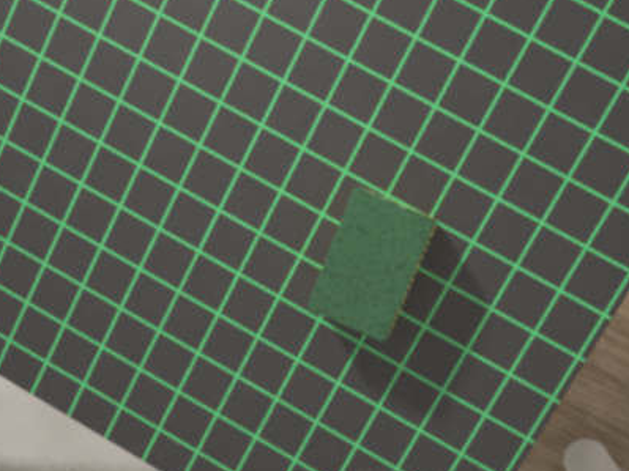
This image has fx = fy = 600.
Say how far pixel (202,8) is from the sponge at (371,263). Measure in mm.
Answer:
233 millimetres
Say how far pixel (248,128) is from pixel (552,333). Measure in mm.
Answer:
275 millimetres
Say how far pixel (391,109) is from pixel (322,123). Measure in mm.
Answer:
53 millimetres
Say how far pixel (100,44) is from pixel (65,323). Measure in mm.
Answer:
222 millimetres
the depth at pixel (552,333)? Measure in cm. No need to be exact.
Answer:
42 centimetres
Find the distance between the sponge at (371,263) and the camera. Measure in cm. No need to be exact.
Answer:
42 centimetres
